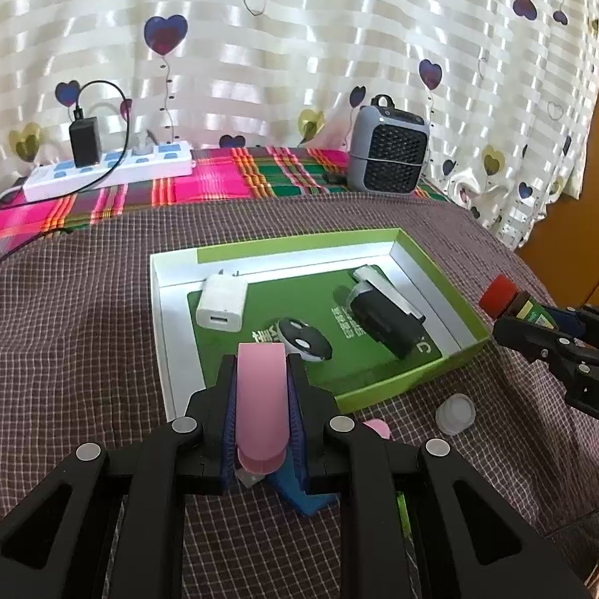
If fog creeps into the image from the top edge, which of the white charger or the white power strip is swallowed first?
the white power strip

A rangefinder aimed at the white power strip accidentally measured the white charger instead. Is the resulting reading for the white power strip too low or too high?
too low

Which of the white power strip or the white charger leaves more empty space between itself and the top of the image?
the white charger

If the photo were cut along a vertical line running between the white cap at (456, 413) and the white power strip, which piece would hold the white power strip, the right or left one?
left

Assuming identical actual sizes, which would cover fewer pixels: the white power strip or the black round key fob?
the white power strip

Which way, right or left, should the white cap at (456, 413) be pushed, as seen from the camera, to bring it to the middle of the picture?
left

